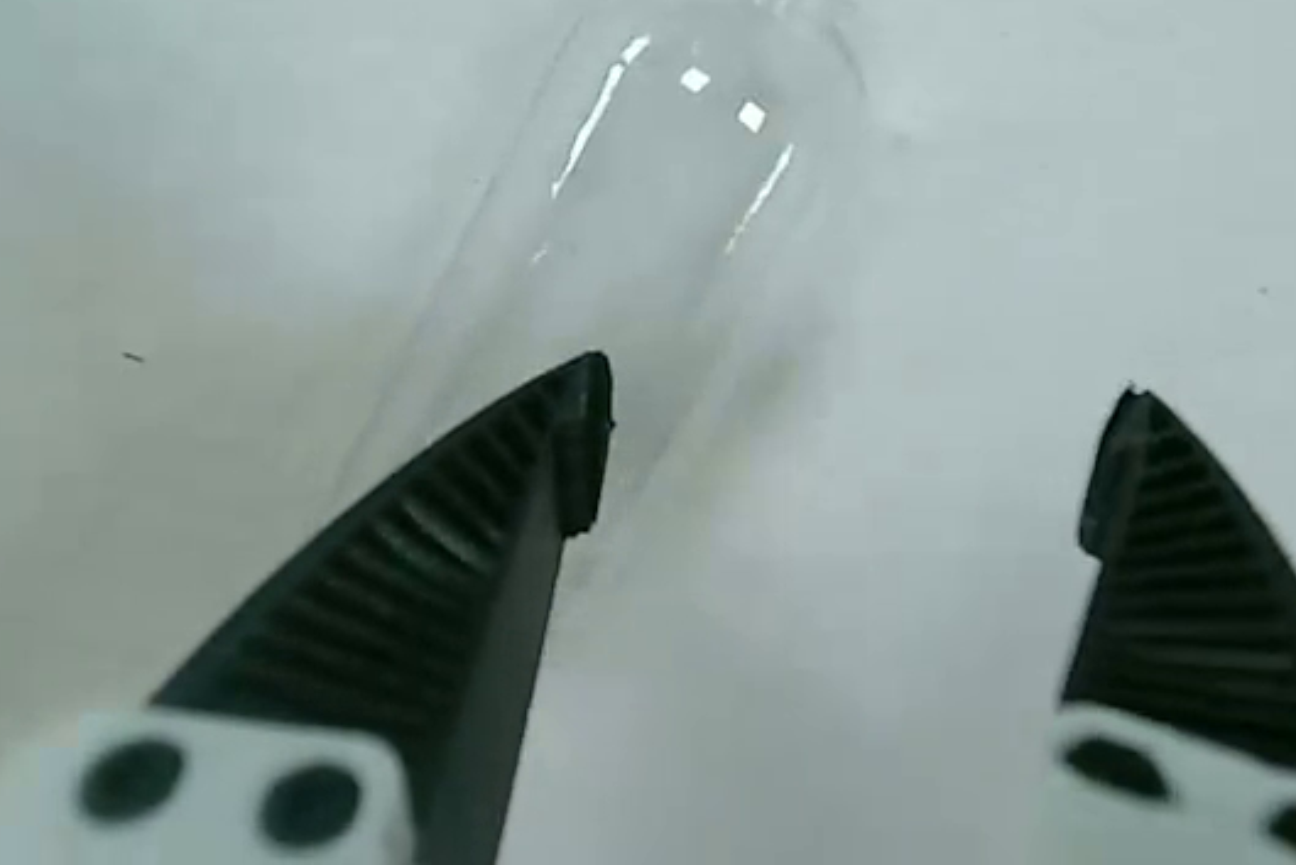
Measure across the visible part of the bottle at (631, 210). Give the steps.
Real span: about 4.6 cm
Edges: (512, 149), (778, 285)
Span in pixels = sqrt((778 - 512)^2 + (285 - 149)^2) = 299 px
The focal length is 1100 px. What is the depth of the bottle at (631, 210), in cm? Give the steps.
Depth = focal length * real span / span in pixels = 1100 * 4.6 / 299 = 16.9 cm
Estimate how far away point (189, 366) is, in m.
0.175
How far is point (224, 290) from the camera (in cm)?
17.2
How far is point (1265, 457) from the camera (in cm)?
17.6
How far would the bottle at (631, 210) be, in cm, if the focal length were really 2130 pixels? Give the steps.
Depth = focal length * real span / span in pixels = 2130 * 4.6 / 299 = 32.8 cm
